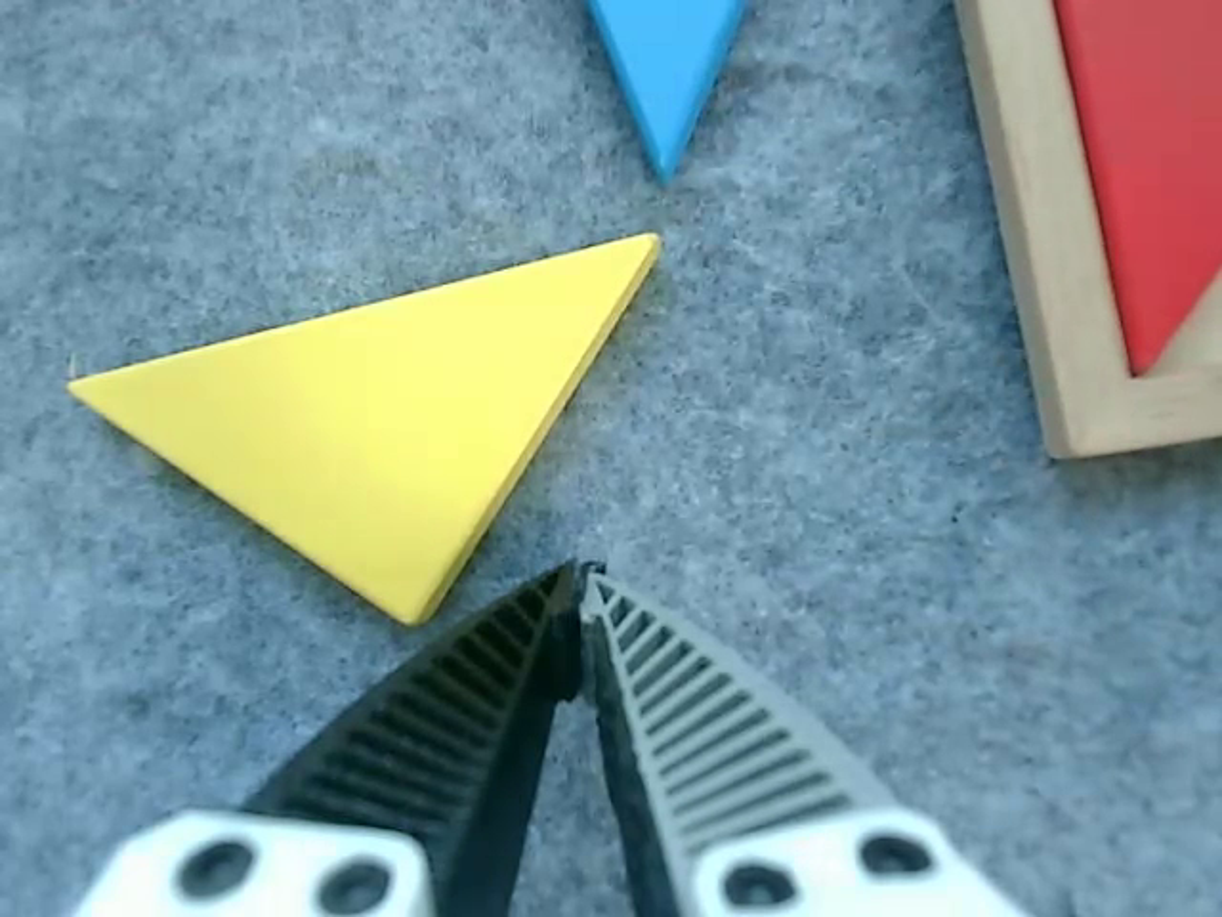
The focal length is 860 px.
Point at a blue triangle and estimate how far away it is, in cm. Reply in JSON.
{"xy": [665, 58], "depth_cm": 12.3}
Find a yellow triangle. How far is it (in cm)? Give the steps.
Pixel: (380, 421)
Opposite edges: (361, 307), (438, 605)
Size in pixels = sqrt((438 - 361)**2 + (605 - 307)**2) = 308 px
Real size ~ 4.5 cm
Distance = focal length * real size / size in pixels = 860 * 4.5 / 308 = 12.6 cm
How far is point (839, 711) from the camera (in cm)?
12.4
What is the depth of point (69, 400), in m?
0.139
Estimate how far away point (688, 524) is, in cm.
12.8
